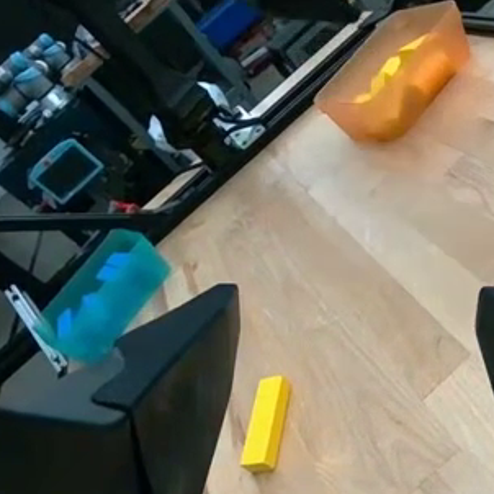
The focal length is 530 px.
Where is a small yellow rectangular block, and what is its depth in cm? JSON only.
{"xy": [259, 457], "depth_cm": 40.6}
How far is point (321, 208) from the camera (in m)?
0.629
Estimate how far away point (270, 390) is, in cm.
45.0
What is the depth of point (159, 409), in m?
0.063
